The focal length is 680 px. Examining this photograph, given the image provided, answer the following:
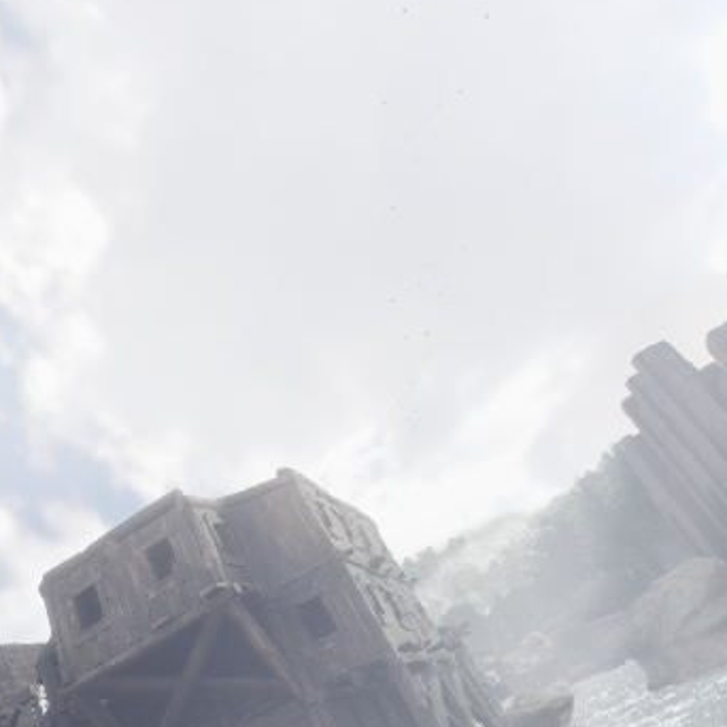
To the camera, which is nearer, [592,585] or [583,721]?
[583,721]

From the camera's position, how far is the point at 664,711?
75.2 ft

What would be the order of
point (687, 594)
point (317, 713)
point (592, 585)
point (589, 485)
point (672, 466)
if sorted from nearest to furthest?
point (317, 713) → point (687, 594) → point (672, 466) → point (589, 485) → point (592, 585)

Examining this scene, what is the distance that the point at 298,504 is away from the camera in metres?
18.3

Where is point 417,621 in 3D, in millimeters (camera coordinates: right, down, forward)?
(1590, 8434, 21647)

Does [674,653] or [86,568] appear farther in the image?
[674,653]

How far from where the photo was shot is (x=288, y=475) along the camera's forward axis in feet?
61.4

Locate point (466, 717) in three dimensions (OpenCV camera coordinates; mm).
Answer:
(2837, 10322, 19385)

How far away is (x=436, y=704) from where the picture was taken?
679 inches

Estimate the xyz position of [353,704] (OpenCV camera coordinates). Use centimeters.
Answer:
(-37, 947, 1811)

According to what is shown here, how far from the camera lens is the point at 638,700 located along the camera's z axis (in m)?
27.2

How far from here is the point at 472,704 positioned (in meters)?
22.7

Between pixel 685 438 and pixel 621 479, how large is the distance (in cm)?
1842

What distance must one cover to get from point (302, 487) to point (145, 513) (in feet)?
14.9

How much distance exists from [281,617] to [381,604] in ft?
9.69

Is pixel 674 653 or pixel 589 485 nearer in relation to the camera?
pixel 674 653

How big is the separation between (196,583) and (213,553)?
80cm

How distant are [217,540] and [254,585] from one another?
4.98 ft

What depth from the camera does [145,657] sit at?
16.2 meters

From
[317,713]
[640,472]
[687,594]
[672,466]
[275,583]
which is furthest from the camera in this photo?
[640,472]

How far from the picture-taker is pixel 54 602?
16.5 meters

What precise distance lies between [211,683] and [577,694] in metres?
28.7

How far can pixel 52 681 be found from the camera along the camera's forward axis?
17.9 m
